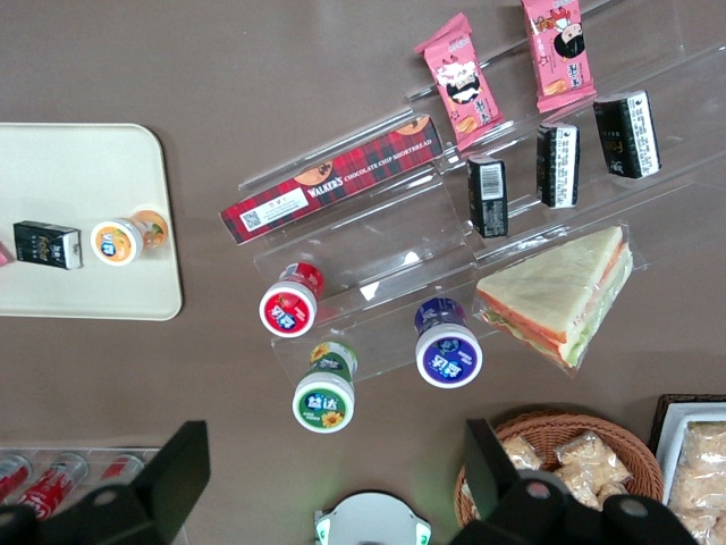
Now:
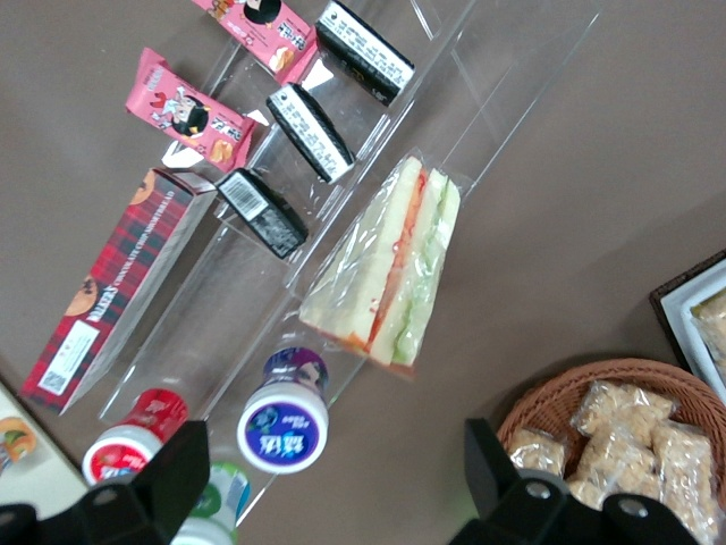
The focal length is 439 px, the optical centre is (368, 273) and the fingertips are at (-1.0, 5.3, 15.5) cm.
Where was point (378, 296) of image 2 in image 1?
[579, 316]
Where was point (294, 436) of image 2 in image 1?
[456, 366]
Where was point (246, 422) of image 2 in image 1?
[434, 341]
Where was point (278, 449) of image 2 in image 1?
[441, 367]
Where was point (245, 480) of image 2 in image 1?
[356, 366]
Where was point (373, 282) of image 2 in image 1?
[580, 305]
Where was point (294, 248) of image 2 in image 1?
[497, 235]
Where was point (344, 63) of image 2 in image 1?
[615, 133]
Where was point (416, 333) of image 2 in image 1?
[582, 349]
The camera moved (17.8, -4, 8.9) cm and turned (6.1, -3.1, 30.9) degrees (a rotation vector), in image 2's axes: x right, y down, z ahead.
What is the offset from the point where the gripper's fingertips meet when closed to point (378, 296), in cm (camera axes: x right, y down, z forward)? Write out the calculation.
Same point in image 1: (579, 316)
Lens distortion: small
With the camera's turn undone = (579, 316) rotated by (-6.1, 3.1, -30.9) degrees = (613, 238)
Disparity in x = 613 - 378 = 235 px
Pixels from centre = 613 - 368 = 245 px
Depth = (focal length * move right - pixels from centre * move ahead) / disparity = (439 * 17.8 - 245 * 8.9) / 235 = (7814.2 - 2180.5) / 235 = 5633.7 / 235 = 24.0 cm
Right of the camera = (x - centre x) * depth / focal length = (378 - 368) * 24.0 / 439 = 0.5 cm
Down from the camera = (y - centre y) * depth / focal length = (296 - 273) * 24.0 / 439 = 1.3 cm
From the fingertips = (right, down, depth) - fingertips = (0.5, 1.3, 24.0) - (-1.0, 5.3, 15.5) = (1.5, -4.0, 8.5) cm
Would closing now pinch that exact spot? no
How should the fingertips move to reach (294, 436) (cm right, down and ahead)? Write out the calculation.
Same point in image 1: (456, 366)
Lens distortion: small
With the camera's turn undone = (456, 366) rotated by (-6.1, 3.1, -30.9) degrees = (532, 348)
Disparity in x = 532 - 294 = 238 px
Pixels from centre = 532 - 368 = 164 px
Depth = (focal length * move right - pixels from centre * move ahead) / disparity = (439 * 17.8 - 164 * 8.9) / 238 = (7814.2 - 1459.6) / 238 = 6354.6 / 238 = 26.7 cm
Right of the camera = (x - centre x) * depth / focal length = (294 - 368) * 26.7 / 439 = -4.5 cm
Down from the camera = (y - centre y) * depth / focal length = (436 - 273) * 26.7 / 439 = 9.9 cm
From the fingertips = (right, down, depth) - fingertips = (-4.5, 9.9, 26.7) - (-1.0, 5.3, 15.5) = (-3.5, 4.6, 11.2) cm
Would closing now pinch that exact spot? no
